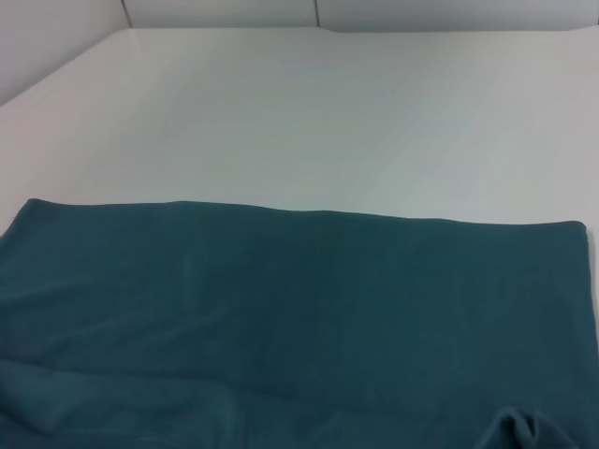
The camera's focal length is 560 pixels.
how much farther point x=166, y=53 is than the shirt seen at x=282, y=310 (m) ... 0.462
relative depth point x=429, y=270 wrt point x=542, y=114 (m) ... -0.143
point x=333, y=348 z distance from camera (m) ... 0.383
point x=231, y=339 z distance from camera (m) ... 0.404
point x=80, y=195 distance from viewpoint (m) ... 0.607
